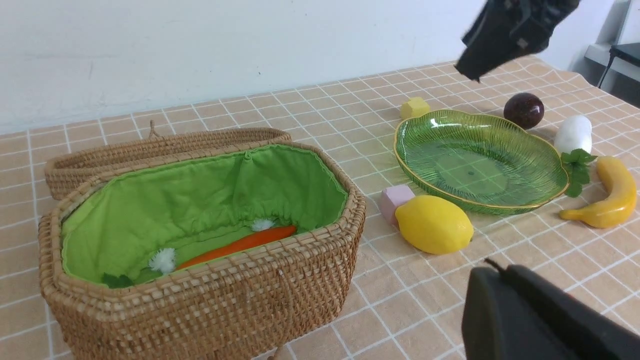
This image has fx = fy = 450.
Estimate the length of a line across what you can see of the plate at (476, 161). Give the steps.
Real span ≈ 24.2 cm
Opposite edges: (394, 151), (567, 175)
Span in the image = √((567 - 394)² + (175 - 151)²) = 175 px
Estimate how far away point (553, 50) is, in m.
1.121
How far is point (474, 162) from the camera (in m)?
0.716
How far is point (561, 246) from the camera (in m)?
0.592
